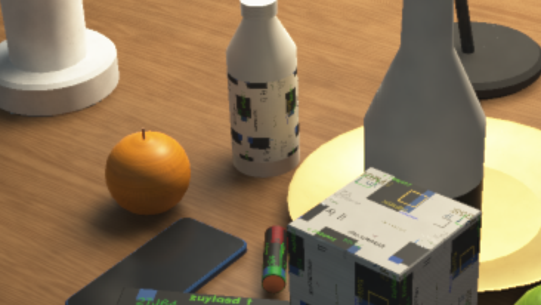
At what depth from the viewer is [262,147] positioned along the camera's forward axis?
112.8cm

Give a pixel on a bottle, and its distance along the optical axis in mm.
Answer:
(262, 91), 1100 mm

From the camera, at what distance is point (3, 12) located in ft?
4.083

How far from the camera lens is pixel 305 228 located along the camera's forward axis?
693 millimetres

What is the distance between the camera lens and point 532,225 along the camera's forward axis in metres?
1.059
